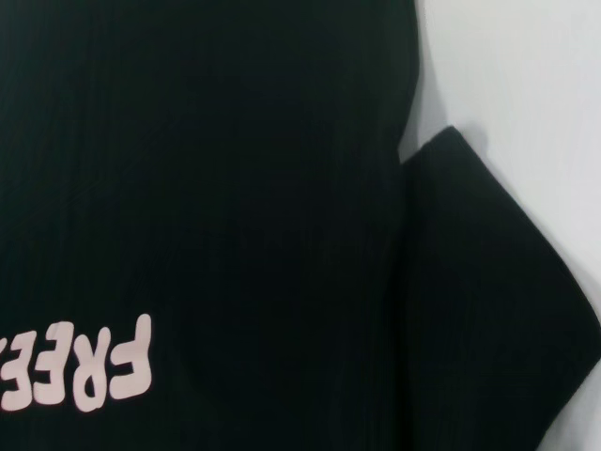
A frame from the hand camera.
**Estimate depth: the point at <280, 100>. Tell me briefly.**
The depth is 333 mm.

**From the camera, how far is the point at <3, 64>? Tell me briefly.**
The depth is 563 mm.

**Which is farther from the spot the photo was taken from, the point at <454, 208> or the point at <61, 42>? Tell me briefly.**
That's the point at <61, 42>.

